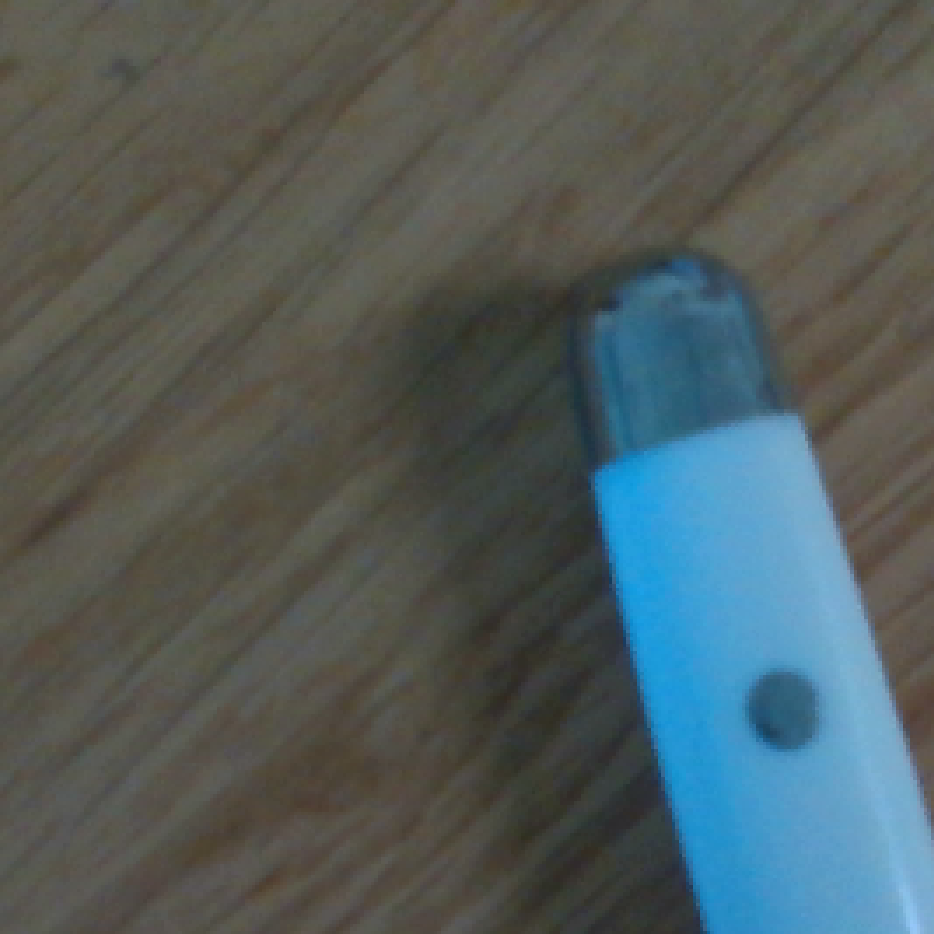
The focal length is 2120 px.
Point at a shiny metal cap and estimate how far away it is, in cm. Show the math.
Position in the image: (669, 337)
Edges: (576, 378), (761, 324)
Apparent size = √((761 − 576)² + (378 − 324)²) = 193 px
True size ≈ 1.3 cm
Distance from the camera = focal length × true size ÷ apparent size = 2120 × 1.3 ÷ 193 = 14.3 cm
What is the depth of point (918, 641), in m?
0.149
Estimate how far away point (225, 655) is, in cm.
15.0
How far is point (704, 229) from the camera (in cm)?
15.2
